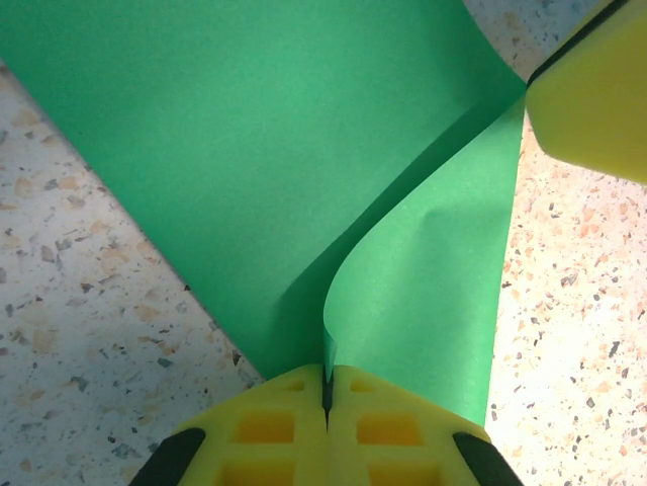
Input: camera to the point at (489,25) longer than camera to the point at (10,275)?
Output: yes
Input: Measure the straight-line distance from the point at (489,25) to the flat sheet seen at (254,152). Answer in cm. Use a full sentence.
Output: In the real scene, the point at (489,25) and the flat sheet seen at (254,152) are separated by 7.2cm, point to point.
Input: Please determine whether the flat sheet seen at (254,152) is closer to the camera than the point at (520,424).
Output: yes
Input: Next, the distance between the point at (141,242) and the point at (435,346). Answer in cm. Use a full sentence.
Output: The 3D distance between the point at (141,242) and the point at (435,346) comes to 7.5cm.
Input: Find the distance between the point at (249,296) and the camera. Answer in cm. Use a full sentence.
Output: The range from the camera to the point at (249,296) is 9.0cm.
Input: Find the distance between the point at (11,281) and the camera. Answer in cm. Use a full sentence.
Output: In camera coordinates, the point at (11,281) has a depth of 7.8cm.
